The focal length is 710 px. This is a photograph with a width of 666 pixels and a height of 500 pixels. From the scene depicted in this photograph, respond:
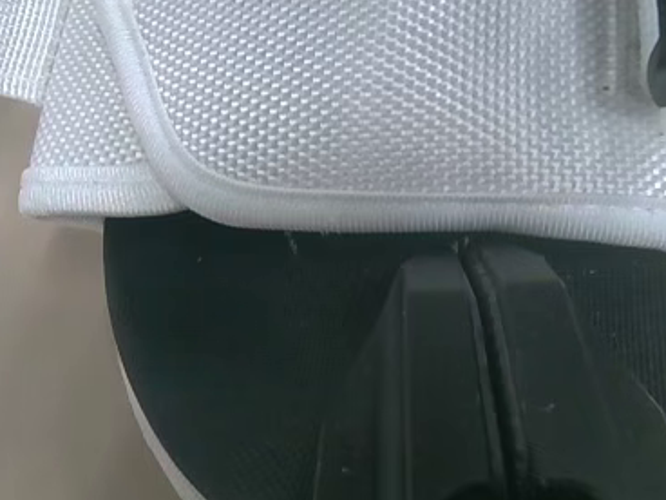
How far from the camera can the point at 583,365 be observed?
2.44 inches

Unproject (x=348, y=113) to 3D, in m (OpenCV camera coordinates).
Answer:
(0.002, -0.020, 0.102)

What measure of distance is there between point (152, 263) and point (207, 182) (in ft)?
0.060

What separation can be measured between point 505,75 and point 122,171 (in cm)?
6.2

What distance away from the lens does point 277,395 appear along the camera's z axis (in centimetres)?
10.3

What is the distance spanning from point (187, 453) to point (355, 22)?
0.068m

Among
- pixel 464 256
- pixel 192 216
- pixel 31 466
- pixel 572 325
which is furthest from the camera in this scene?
pixel 31 466

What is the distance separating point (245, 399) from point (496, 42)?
6.3 cm

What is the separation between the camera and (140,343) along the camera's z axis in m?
0.113

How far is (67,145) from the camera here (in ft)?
0.409

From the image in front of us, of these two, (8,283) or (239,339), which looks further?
(8,283)

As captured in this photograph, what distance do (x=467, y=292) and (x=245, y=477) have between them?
45mm

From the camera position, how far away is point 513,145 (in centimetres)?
9.4

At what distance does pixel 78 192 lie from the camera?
0.121 m

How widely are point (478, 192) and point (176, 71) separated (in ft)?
0.172

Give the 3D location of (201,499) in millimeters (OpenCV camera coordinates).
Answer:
(-18, 35, 102)

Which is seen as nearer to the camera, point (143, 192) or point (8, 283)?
point (143, 192)

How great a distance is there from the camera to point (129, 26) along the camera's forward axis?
12.0 centimetres

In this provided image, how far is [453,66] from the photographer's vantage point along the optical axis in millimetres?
99

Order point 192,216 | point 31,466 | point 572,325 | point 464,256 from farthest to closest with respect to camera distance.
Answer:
1. point 31,466
2. point 192,216
3. point 464,256
4. point 572,325

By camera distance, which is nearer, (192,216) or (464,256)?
(464,256)

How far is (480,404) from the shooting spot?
0.197 ft

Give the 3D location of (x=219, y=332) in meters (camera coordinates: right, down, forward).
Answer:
(-0.017, 0.012, 0.109)
